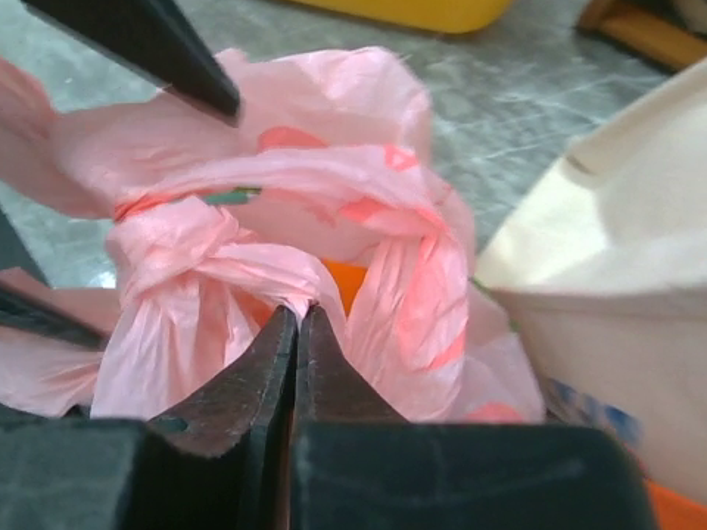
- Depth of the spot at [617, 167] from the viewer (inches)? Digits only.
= 12.3
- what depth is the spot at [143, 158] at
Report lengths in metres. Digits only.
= 0.160
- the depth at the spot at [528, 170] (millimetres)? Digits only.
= 369
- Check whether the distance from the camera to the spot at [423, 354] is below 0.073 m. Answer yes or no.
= No
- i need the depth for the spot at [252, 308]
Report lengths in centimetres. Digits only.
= 14.7
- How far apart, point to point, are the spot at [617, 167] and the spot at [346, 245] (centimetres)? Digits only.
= 20.8
